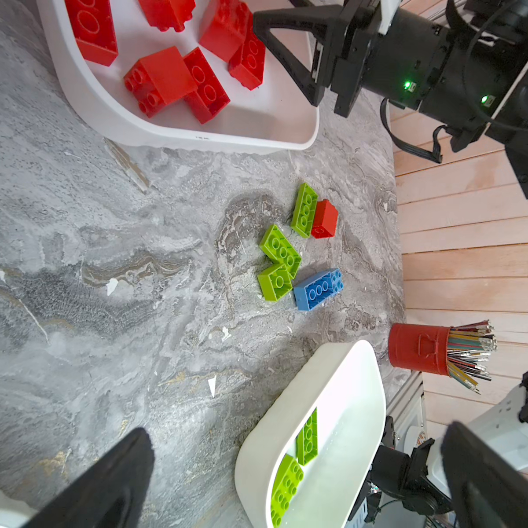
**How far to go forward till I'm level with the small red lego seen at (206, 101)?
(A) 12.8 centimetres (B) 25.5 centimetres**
(B) 25.5 centimetres

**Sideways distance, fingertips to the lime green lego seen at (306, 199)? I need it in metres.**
Right by 0.020 metres

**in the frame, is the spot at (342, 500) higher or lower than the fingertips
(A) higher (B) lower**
(B) lower

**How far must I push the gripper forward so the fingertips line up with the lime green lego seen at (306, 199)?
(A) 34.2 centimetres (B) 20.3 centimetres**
(A) 34.2 centimetres

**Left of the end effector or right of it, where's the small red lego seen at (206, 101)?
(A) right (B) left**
(B) left

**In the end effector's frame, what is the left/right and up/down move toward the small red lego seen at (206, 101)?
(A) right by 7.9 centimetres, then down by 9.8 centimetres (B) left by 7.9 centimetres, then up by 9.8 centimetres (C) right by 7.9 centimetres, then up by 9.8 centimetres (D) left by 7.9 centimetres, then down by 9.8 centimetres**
(B) left by 7.9 centimetres, then up by 9.8 centimetres

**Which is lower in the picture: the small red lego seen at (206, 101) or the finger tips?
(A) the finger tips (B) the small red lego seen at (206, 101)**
(A) the finger tips

